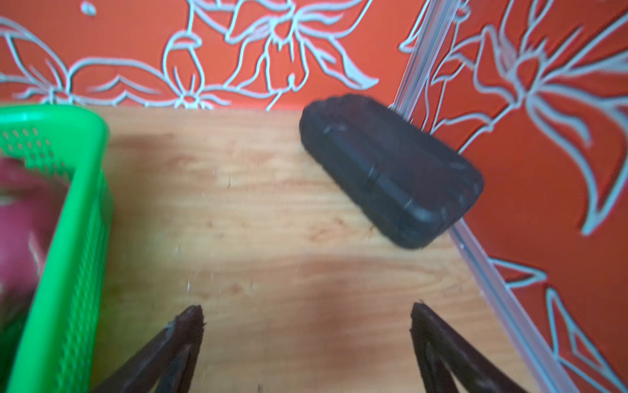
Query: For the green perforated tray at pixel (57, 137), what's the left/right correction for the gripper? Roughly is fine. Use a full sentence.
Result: In the left-right direction, the green perforated tray at pixel (57, 137) is displaced from the claw by 27 centimetres to the left.
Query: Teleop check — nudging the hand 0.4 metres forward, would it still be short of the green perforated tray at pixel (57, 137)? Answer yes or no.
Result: no
